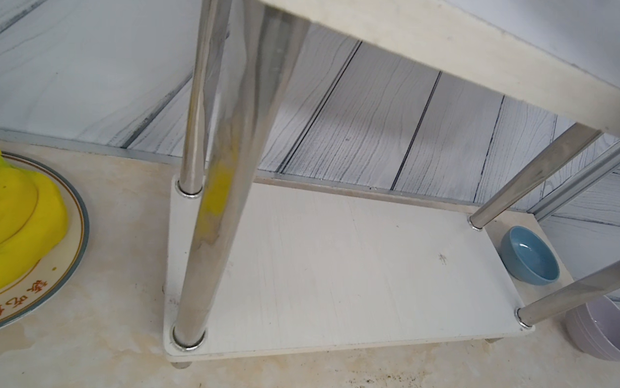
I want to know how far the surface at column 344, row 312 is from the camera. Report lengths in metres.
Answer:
Its depth is about 0.353 metres.
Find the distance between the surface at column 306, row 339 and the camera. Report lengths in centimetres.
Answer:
Approximately 31.7 centimetres.
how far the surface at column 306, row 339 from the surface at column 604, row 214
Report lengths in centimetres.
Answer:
75.2 centimetres
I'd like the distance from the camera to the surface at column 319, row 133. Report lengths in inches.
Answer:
Roughly 20.7 inches from the viewpoint.
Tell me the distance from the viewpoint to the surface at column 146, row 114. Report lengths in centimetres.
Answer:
It's roughly 42.9 centimetres from the lens.
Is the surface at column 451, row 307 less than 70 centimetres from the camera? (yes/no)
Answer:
Yes.
